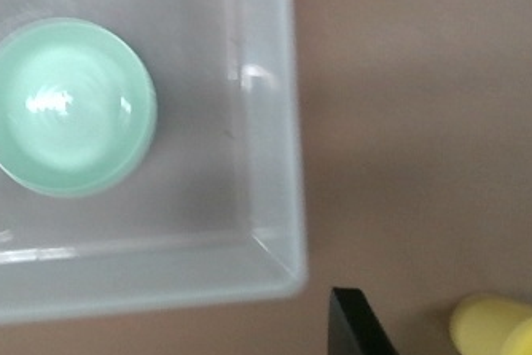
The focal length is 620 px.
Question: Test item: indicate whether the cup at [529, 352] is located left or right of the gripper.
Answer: right

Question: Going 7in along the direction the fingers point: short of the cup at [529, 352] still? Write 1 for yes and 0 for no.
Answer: 1

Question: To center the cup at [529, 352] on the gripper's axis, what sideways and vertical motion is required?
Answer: right by 9.9in and down by 5.7in

